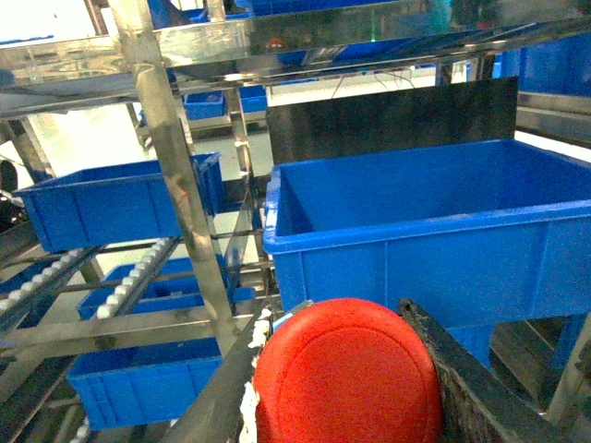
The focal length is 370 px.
1. Please report the distance between the lens and the round red-capped push button at (343, 377).
(1) 68 millimetres
(2) 134 millimetres
(3) 35 millimetres
(1)
2. Guess how far the spot at (74, 50) is from the lens.
(1) 540 millimetres
(2) 358 millimetres
(3) 815 millimetres
(2)
3. how far away is the round red-capped push button at (343, 377) from the spot at (138, 61)
(1) 396 millimetres
(2) 847 millimetres
(1)
4. does the spot at (316, 331) sit closer to the lens than the spot at (138, 61) does
(1) No
(2) Yes
(2)
5. Report the depth value at the spot at (398, 417).
(1) 68 millimetres
(2) 101 millimetres
(1)
